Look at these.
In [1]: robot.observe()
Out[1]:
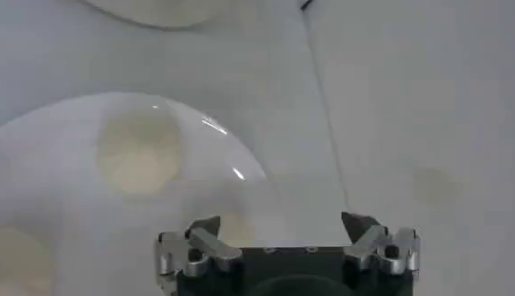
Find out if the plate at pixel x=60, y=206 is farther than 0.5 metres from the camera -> no
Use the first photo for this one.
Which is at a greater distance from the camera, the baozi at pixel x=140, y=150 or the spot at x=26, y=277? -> the baozi at pixel x=140, y=150
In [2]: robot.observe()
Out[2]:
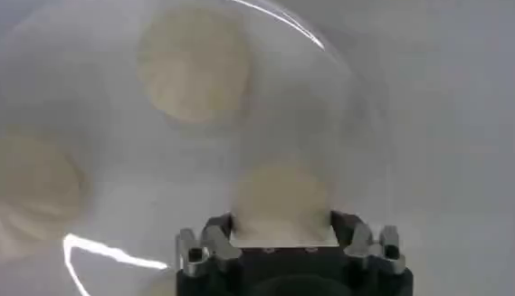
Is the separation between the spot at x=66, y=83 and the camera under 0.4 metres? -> yes
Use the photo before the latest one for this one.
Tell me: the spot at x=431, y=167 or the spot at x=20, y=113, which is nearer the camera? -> the spot at x=20, y=113
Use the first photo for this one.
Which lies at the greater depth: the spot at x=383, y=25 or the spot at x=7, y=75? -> the spot at x=383, y=25
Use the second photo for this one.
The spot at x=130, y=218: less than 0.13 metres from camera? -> no
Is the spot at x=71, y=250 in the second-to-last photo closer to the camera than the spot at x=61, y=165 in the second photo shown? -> no
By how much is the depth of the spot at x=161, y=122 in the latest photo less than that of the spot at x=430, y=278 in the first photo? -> 0.139 metres
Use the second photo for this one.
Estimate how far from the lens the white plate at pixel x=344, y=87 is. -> 0.220 metres
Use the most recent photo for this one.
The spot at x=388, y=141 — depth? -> 0.246 metres
